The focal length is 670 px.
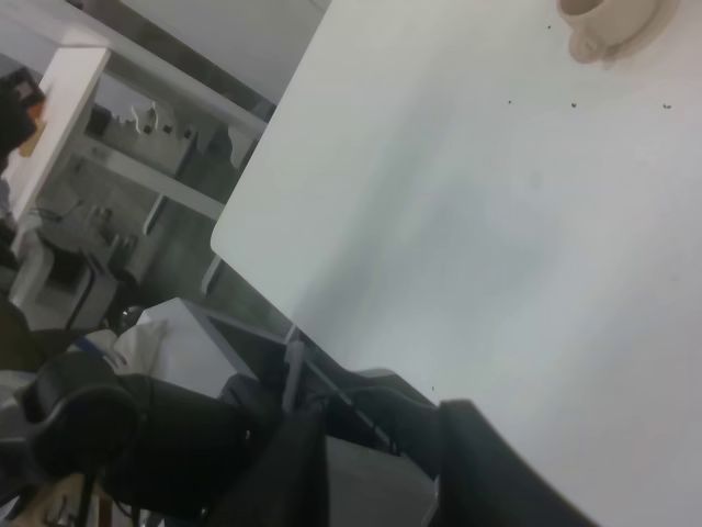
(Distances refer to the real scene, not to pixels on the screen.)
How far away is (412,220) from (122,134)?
10.488 feet

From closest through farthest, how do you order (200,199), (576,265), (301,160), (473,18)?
(576,265), (473,18), (301,160), (200,199)

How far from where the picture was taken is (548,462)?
388 millimetres

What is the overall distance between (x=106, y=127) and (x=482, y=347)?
333.3 centimetres

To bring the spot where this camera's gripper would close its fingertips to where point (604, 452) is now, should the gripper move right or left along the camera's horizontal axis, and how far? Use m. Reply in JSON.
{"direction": "right", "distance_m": 0.133}

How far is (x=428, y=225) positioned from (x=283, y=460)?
0.462m

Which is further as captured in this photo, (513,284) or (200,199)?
(200,199)

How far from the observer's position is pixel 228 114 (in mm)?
2303

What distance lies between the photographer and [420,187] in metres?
0.577

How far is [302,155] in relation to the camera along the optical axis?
77.0 centimetres

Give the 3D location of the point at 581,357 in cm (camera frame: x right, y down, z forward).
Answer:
(13.5, 5.5, 39.6)

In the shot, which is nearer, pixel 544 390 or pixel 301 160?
pixel 544 390

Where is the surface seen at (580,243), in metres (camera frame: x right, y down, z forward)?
(0.144, -0.013, 0.426)

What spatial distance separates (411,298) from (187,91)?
6.073ft

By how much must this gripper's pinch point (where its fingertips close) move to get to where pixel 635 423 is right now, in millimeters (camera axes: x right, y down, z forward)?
(147, 54, 238)

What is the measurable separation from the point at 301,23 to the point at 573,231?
5.286 feet

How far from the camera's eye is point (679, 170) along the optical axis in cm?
39.3

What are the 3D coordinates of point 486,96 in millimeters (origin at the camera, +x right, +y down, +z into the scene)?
(110, -139, 555)

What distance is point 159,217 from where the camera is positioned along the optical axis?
3.447m

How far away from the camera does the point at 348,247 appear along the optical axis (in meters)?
0.627

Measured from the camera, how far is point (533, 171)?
1.580 feet

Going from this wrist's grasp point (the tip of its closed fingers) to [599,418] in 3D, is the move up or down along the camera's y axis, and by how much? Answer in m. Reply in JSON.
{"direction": "down", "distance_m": 0.056}

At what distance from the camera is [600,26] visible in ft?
1.450

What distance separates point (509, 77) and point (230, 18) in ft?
5.085

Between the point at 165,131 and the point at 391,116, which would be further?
the point at 165,131

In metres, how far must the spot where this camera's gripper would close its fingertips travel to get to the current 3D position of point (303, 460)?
0.027

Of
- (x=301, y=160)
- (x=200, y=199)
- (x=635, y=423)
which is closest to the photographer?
(x=635, y=423)
